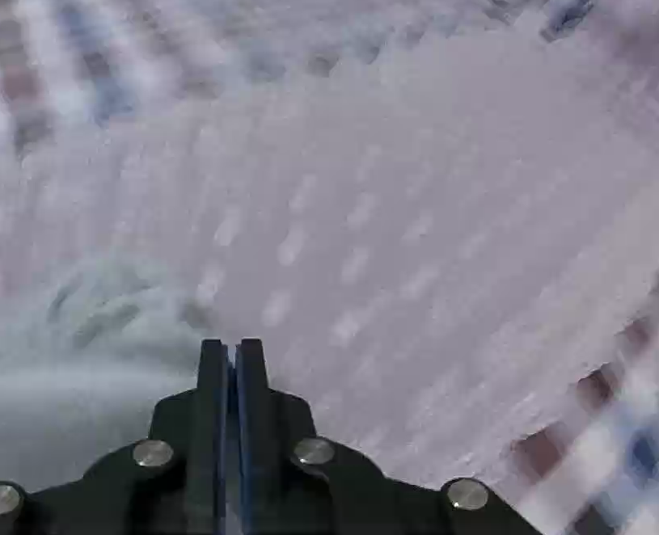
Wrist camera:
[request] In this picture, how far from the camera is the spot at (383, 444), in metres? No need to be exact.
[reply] 0.15m
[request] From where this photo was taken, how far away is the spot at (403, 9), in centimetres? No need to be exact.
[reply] 33cm
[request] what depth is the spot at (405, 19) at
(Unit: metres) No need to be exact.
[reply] 0.32m
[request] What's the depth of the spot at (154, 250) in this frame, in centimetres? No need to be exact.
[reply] 17cm
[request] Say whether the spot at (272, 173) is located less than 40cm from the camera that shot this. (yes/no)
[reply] yes
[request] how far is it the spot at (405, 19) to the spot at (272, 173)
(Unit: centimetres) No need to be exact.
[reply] 19cm
